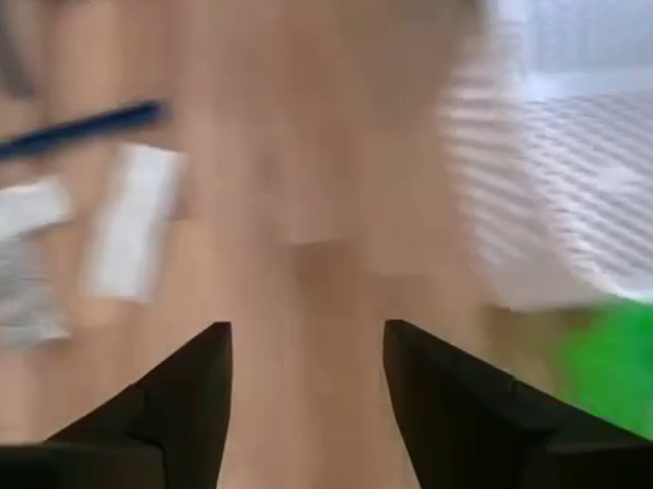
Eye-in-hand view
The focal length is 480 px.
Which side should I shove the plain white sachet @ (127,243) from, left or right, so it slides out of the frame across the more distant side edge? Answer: left
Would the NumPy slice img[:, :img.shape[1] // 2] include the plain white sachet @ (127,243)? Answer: yes
